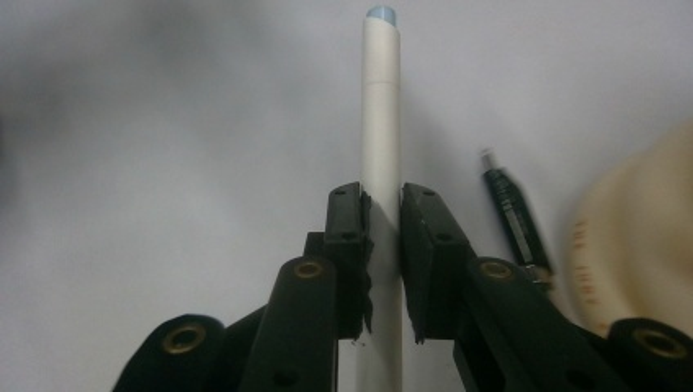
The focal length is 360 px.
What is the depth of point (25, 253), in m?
0.165
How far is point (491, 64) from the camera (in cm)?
18.9
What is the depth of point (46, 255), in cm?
16.4
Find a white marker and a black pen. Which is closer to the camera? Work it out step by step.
White marker: pixel (378, 366), depth ~ 8.0 cm
Black pen: pixel (520, 232), depth ~ 14.8 cm
Depths: 8.0 < 14.8
Closer: white marker
